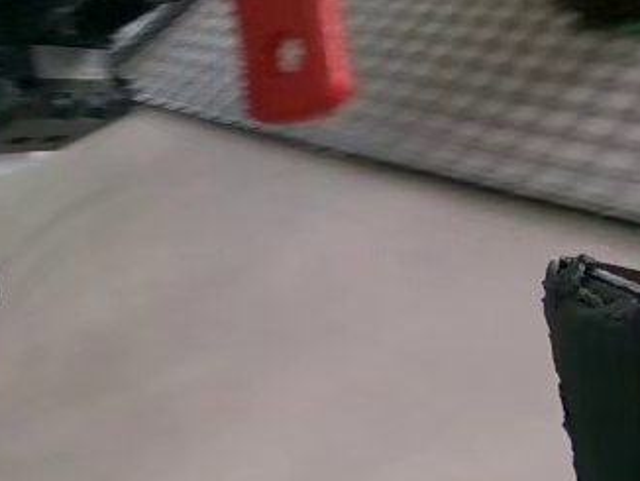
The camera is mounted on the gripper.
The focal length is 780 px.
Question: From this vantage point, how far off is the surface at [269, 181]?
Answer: ~28.8 centimetres

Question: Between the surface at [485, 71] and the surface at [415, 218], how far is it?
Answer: ~6.8 centimetres

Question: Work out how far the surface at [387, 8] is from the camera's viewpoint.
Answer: ~33.1 centimetres

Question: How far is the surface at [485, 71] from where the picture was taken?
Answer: ~28.3 centimetres

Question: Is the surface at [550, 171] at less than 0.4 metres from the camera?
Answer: yes

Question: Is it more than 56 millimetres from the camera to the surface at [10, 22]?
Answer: yes

